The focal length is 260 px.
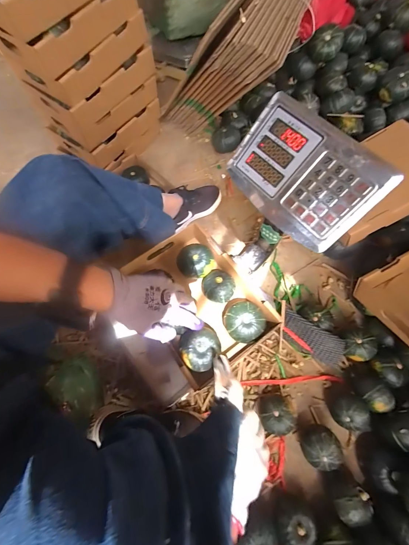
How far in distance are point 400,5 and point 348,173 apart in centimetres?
96.5

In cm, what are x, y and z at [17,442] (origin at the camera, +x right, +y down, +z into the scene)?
(-22.0, 19.8, 30.2)

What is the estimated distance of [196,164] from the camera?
0.897m

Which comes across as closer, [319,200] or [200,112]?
[319,200]

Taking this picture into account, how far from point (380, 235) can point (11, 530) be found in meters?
0.868

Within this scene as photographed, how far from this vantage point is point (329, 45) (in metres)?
0.824

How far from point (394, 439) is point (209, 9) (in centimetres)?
139.2

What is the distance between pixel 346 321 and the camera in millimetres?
685

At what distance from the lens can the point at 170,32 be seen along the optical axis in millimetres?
913

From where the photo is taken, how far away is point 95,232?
1.443ft

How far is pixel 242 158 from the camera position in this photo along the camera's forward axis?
46.9cm

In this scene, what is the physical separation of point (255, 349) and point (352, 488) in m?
0.296

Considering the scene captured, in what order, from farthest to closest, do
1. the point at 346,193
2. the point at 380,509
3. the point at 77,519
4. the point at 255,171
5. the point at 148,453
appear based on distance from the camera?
the point at 380,509
the point at 255,171
the point at 346,193
the point at 148,453
the point at 77,519

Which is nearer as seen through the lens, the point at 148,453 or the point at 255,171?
the point at 148,453

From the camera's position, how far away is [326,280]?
0.724 meters

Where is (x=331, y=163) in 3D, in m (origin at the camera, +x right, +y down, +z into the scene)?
(0.194, -0.169, 0.393)

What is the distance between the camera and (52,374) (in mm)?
475

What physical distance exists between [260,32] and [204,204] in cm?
48.3

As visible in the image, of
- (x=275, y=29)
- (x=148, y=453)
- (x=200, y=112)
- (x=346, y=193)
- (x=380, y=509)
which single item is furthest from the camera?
(x=200, y=112)

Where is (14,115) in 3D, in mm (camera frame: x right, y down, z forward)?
(-704, -585, 898)

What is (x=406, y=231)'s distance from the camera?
27.69 inches

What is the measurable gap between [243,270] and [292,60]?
0.839 meters
